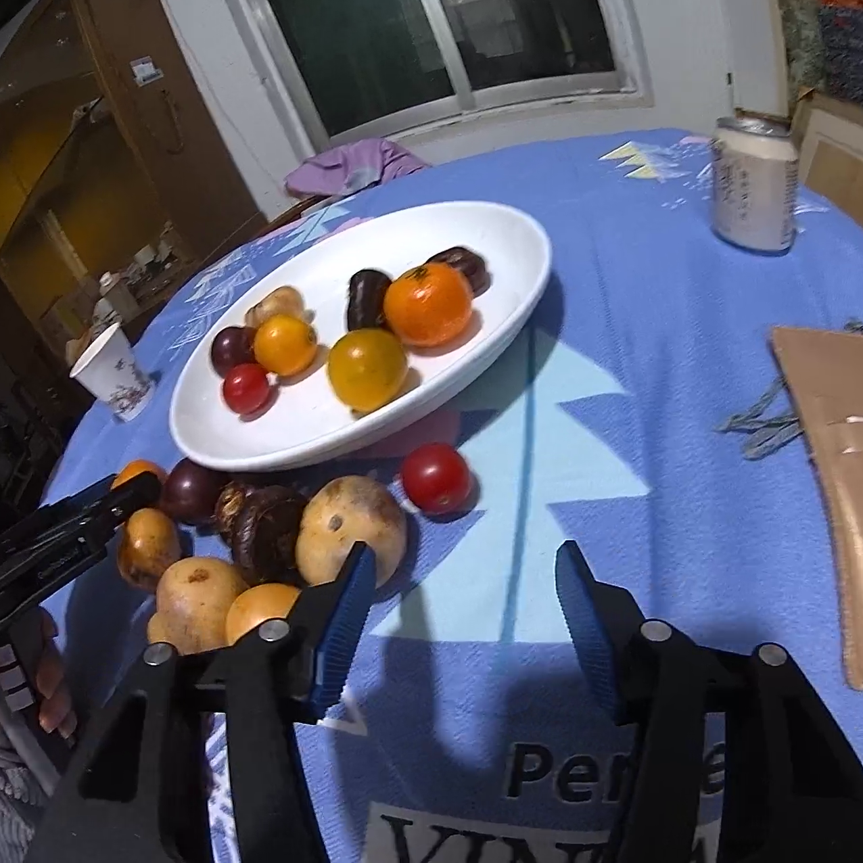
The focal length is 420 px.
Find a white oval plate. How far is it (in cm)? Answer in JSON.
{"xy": [304, 427], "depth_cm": 20.5}
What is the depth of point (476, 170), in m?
0.432
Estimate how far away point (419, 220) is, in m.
0.299
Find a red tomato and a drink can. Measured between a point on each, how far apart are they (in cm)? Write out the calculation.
Red tomato: pixel (436, 476), depth: about 14.8 cm
Drink can: pixel (755, 159), depth: about 16.3 cm
Offset across the image: about 26.5 cm
Depth offset = 16.3 - 14.8 = 1.5 cm
Distance = sqrt(offset across the image^2 + depth offset^2) = sqrt(26.5^2 + 1.5^2) = 26.5 cm
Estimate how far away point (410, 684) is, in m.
0.123
